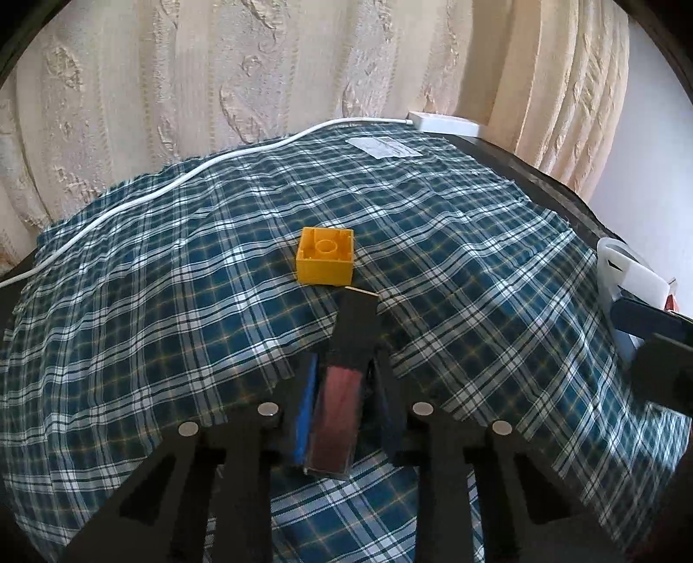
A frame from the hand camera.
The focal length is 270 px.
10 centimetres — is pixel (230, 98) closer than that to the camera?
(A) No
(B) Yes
(A) No
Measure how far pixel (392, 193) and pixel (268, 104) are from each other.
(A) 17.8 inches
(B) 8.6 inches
(B) 8.6 inches
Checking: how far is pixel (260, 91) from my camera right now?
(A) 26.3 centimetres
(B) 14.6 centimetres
(A) 26.3 centimetres
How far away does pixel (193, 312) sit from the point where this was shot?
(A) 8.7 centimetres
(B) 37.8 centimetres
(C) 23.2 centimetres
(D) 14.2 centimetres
(D) 14.2 centimetres
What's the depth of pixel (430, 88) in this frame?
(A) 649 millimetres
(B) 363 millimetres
(B) 363 millimetres
